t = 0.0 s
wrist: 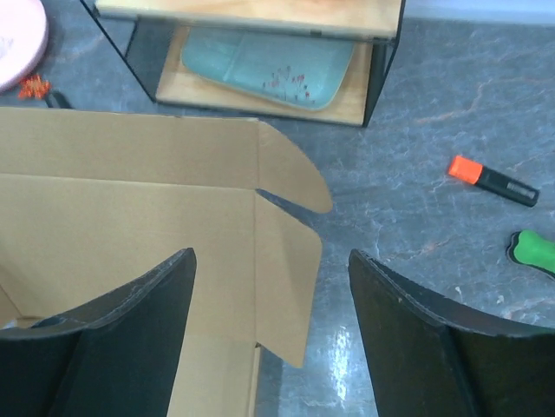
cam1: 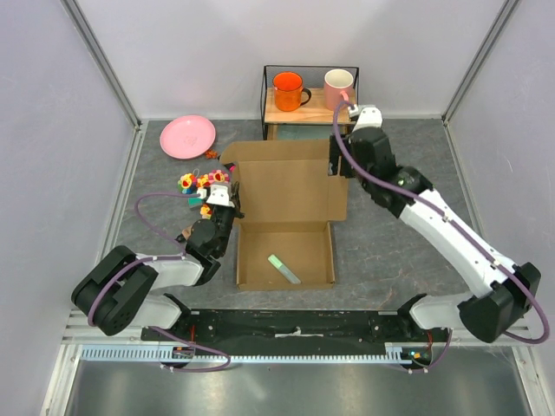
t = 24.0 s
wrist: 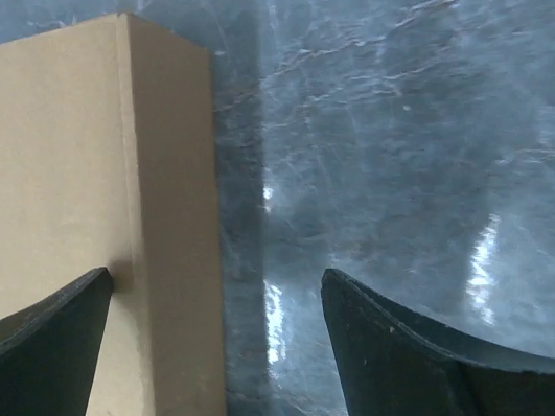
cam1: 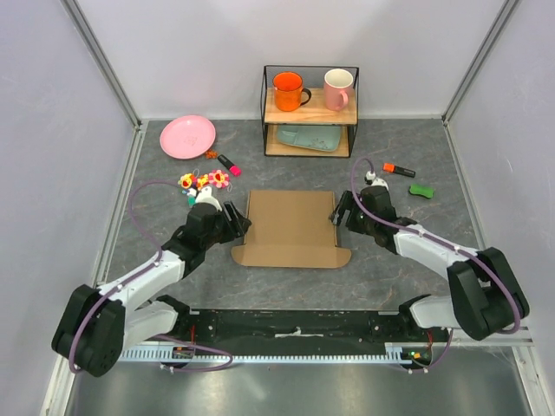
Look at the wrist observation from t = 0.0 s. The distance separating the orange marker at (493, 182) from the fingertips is 37.2 centimetres.
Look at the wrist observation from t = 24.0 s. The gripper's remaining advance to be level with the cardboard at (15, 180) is 3.7 centimetres.
